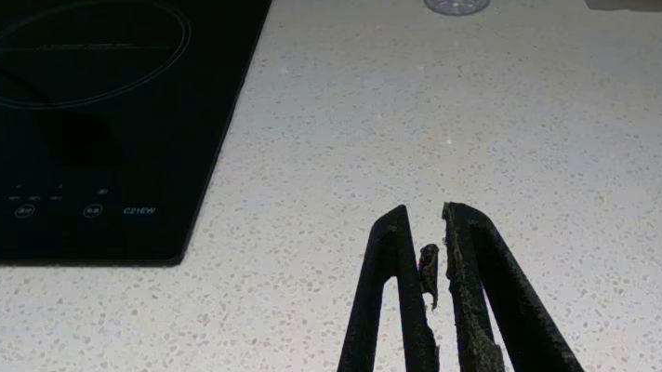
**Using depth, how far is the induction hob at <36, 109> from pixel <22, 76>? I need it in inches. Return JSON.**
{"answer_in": 2.1}

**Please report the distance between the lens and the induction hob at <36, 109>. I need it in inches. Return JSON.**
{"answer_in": 19.1}

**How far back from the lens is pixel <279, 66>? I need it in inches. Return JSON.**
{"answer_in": 20.0}

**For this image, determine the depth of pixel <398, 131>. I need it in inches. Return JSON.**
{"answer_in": 17.0}

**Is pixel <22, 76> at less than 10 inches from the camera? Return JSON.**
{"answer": false}

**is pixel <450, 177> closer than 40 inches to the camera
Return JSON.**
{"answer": true}

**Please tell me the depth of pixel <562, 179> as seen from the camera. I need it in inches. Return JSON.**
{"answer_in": 14.9}

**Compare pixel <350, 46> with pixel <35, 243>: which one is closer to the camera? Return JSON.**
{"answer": "pixel <35, 243>"}

